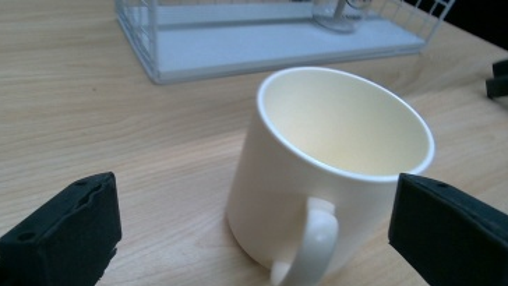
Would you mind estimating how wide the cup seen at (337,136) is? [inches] 2.8 inches
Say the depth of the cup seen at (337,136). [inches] 7.5 inches
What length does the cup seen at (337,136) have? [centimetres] 11.6 centimetres
